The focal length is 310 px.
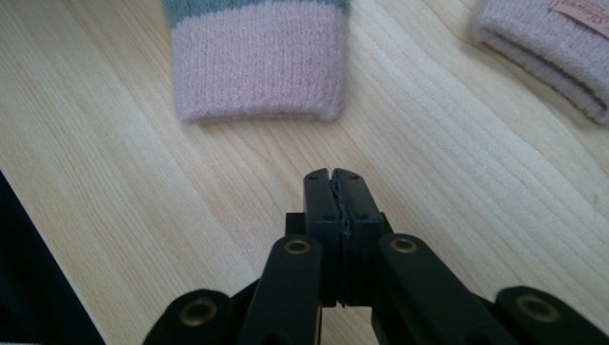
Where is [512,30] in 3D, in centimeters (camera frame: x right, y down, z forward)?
(8.8, -6.0, 13.0)

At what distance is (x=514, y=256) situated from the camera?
136 millimetres

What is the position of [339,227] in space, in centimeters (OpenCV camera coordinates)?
(0.9, 1.4, 7.9)

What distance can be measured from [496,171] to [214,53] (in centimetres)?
14.2

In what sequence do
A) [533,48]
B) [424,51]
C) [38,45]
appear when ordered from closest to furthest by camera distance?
[533,48]
[424,51]
[38,45]

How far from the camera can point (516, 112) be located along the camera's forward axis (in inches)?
5.62

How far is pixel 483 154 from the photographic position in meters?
0.142

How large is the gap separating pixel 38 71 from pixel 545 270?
276mm

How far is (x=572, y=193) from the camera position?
0.137 meters

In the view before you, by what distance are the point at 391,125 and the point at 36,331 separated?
20.8cm

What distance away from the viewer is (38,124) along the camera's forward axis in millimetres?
171

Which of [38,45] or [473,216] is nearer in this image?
[473,216]

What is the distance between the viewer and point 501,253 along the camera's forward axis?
5.40 inches

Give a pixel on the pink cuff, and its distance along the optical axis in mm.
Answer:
[256,61], 143 mm

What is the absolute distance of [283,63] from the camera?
0.141 meters

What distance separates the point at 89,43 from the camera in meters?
0.172

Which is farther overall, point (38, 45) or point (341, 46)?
point (38, 45)
